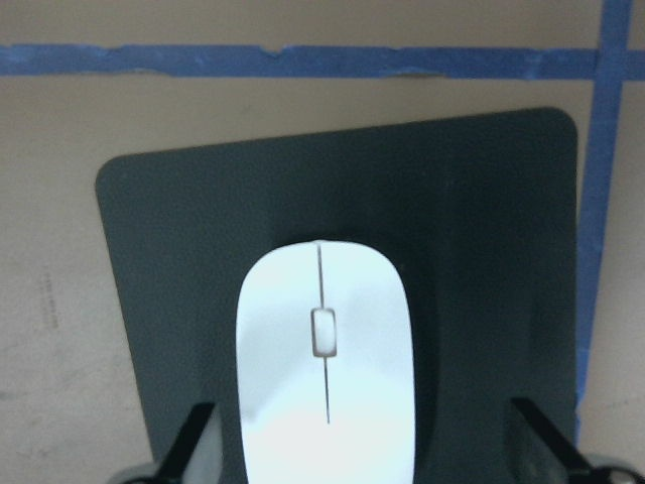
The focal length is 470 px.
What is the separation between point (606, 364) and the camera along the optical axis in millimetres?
186

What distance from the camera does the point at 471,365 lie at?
184 mm

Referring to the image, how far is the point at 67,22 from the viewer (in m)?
0.16

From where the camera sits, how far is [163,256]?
174mm

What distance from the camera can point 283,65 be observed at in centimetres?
16.3

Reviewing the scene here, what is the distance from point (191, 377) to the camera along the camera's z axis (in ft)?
0.60

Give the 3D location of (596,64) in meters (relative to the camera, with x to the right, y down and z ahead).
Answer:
(0.096, -0.063, 0.164)

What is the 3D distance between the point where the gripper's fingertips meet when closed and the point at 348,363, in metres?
0.02

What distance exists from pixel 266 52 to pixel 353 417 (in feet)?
0.43

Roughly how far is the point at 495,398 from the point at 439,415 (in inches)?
0.90

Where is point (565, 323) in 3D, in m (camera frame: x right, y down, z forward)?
(0.094, 0.031, 0.182)

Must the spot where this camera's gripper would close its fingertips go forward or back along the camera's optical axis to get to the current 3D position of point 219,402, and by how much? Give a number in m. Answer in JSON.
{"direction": "forward", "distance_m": 0.026}

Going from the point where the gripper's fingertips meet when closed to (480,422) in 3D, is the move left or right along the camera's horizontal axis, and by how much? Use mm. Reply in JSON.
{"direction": "right", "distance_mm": 51}

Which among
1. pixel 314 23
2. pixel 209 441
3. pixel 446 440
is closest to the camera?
pixel 209 441

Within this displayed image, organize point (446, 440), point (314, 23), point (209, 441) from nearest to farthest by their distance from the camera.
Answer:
point (209, 441) → point (314, 23) → point (446, 440)

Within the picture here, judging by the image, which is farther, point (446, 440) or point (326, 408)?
point (446, 440)

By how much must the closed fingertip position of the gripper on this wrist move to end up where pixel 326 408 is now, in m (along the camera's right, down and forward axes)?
(-0.011, 0.002, 0.007)

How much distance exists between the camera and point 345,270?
16.1cm

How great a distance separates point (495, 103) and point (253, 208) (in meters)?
0.09

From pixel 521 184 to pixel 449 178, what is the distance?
0.03 m

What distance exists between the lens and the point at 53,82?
0.16 metres

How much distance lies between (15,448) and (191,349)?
8.4 cm

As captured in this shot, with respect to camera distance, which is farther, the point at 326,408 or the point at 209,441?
the point at 326,408

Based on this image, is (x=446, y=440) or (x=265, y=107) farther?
(x=446, y=440)

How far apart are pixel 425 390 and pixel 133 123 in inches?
5.87

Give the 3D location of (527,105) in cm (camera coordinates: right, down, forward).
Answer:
(7.2, -4.9, 16.6)

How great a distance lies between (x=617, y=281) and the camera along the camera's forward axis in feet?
0.59
